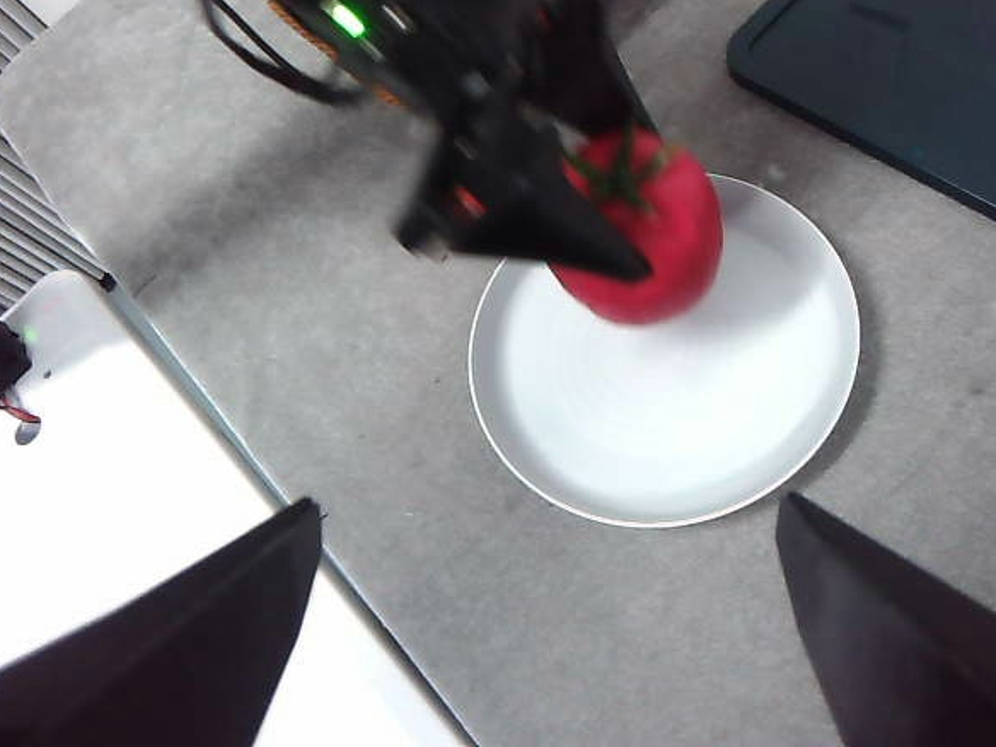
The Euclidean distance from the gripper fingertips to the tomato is 8 inches.
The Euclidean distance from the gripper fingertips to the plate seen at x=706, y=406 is 10 inches.
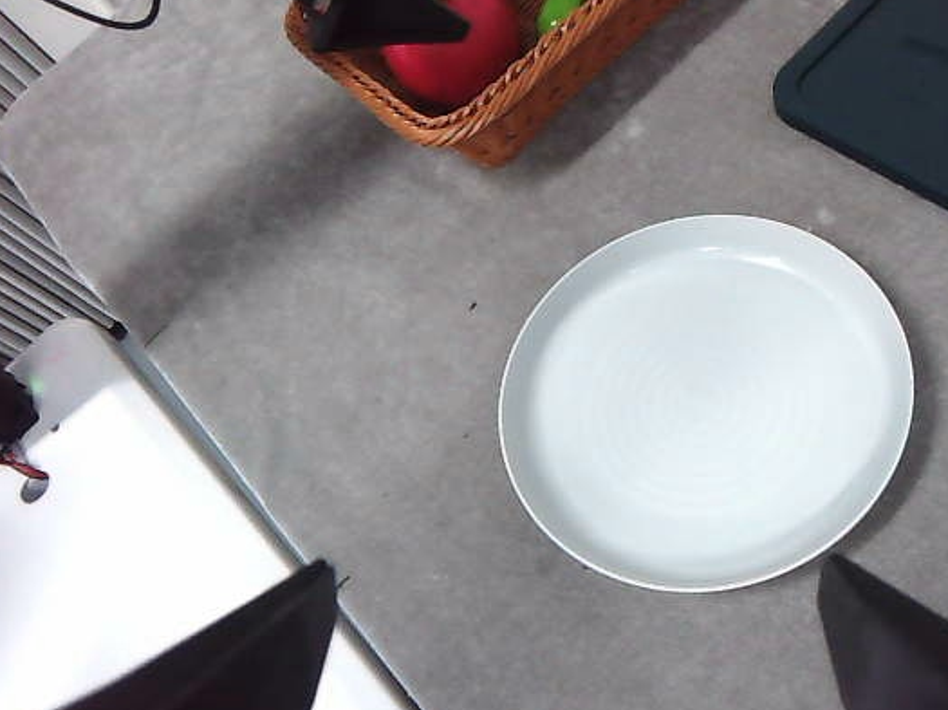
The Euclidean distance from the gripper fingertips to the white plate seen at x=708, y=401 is 10 inches.
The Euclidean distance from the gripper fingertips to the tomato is 16 inches.
